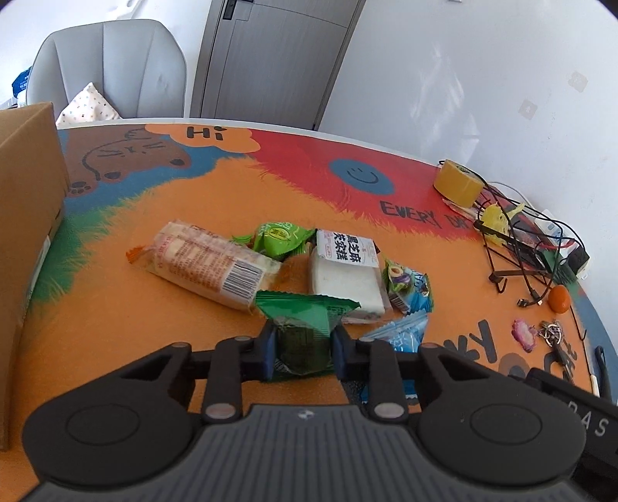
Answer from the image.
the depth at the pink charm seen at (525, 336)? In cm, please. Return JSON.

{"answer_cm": 23.1}

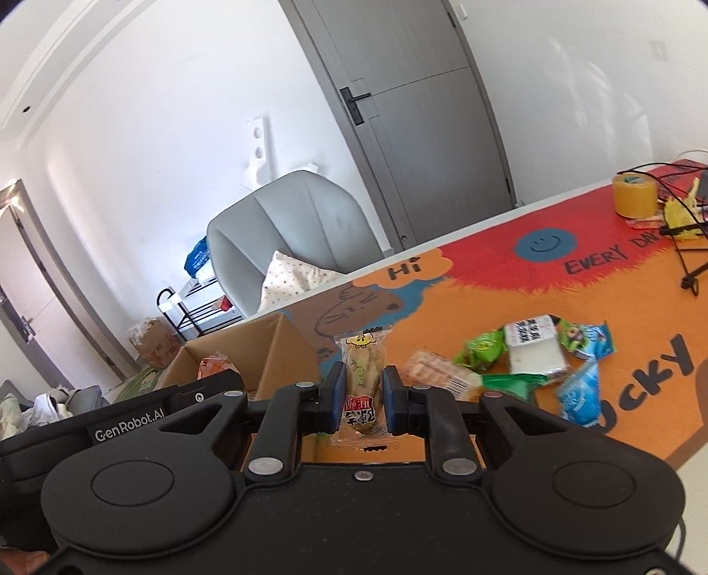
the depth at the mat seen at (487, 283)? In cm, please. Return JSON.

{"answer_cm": 39.0}

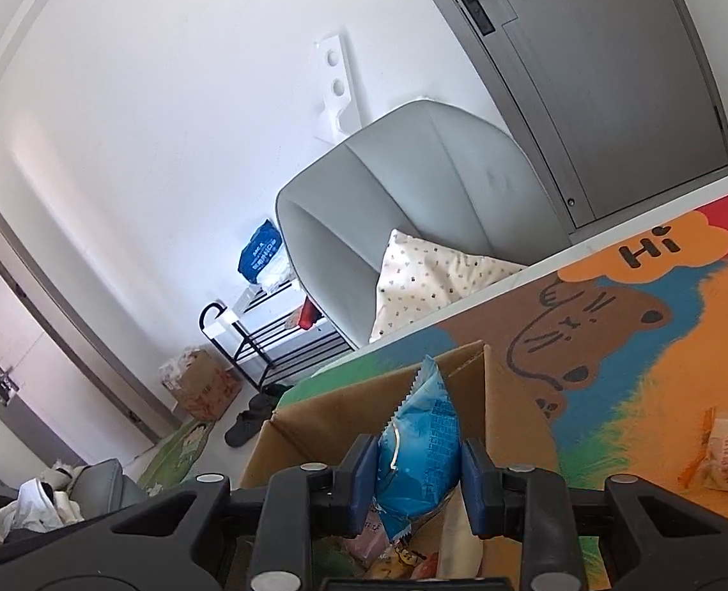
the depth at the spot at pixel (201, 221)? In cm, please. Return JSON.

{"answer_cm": 207.1}

